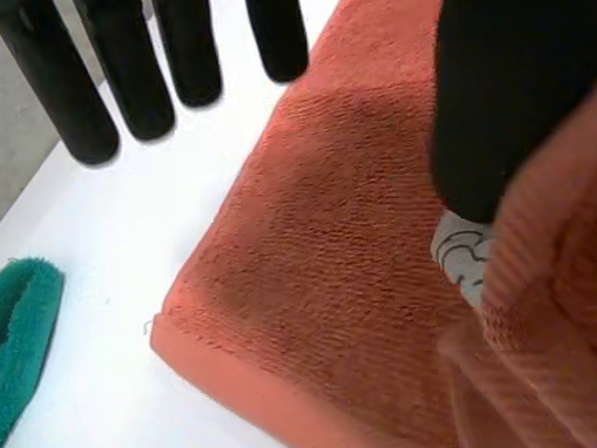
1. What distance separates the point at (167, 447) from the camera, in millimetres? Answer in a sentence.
The distance between the lens and the point at (167, 447) is 181 mm.
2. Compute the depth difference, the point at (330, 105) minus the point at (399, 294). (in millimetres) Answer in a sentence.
The extra depth of the point at (330, 105) over the point at (399, 294) is 68 mm.
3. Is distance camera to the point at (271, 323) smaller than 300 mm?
yes
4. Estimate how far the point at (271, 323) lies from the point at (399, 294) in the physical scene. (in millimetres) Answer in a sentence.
The real-world distance between the point at (399, 294) and the point at (271, 323) is approximately 43 mm.
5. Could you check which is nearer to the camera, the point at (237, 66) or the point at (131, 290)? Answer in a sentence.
Depth-wise, of the point at (237, 66) and the point at (131, 290), the nearer is the point at (131, 290).
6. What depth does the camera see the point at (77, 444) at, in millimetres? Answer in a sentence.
Relative to the camera, the point at (77, 444) sits at a depth of 217 mm.
